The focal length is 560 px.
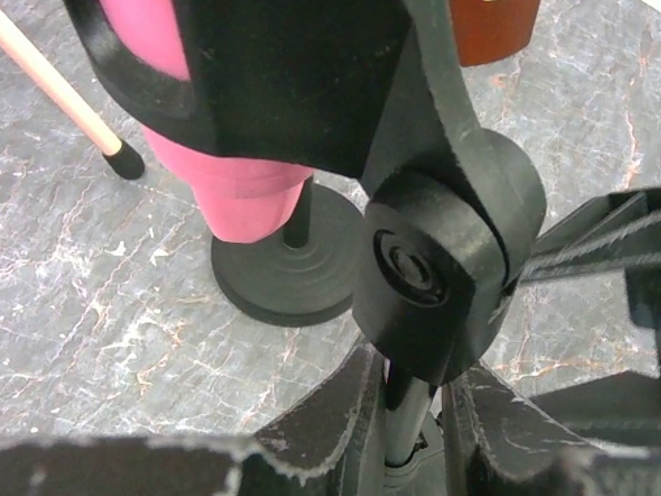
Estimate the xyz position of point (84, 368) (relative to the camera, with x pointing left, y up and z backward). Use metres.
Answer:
(0.141, -0.071, -0.353)

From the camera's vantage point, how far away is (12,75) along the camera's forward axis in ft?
1.520

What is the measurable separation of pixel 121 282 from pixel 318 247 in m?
0.125

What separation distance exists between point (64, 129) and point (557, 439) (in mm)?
443

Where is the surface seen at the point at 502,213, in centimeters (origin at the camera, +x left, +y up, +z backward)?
(-2.2, 0.5, -7.1)

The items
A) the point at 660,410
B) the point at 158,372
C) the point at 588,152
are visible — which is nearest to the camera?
the point at 660,410

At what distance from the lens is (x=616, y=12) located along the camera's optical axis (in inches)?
23.25

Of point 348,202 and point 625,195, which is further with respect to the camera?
point 348,202

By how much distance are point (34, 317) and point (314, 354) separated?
0.548 ft

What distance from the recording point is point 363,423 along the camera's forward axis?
0.085 m

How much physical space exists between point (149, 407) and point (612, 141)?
431 millimetres

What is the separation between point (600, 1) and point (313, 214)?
0.448 metres

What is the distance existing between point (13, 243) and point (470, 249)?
0.386 meters

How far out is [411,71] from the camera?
0.211 feet

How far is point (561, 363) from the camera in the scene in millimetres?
371

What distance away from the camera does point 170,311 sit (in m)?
0.374

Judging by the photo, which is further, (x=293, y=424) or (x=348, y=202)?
(x=348, y=202)

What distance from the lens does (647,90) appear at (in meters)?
0.528

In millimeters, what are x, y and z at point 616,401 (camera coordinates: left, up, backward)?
(-106, -57, -194)

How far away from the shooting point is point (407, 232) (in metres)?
0.072

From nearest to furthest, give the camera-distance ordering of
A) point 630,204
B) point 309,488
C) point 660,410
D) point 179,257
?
point 309,488 < point 660,410 < point 630,204 < point 179,257

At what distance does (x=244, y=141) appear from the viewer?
0.251ft

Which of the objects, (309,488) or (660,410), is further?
(660,410)
